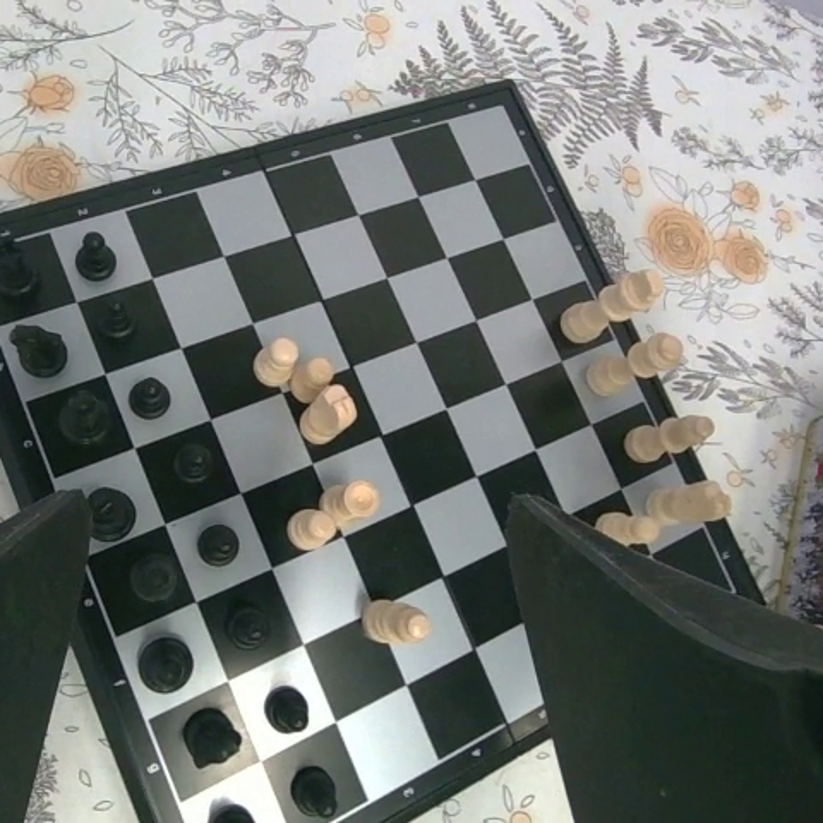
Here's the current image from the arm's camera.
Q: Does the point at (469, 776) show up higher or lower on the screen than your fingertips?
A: lower
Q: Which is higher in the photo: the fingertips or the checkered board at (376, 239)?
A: the checkered board at (376, 239)
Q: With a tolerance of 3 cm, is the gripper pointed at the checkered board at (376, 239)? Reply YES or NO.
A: NO
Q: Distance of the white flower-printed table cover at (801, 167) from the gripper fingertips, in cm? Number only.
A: 42.6
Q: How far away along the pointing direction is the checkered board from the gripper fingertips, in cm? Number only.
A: 19.1
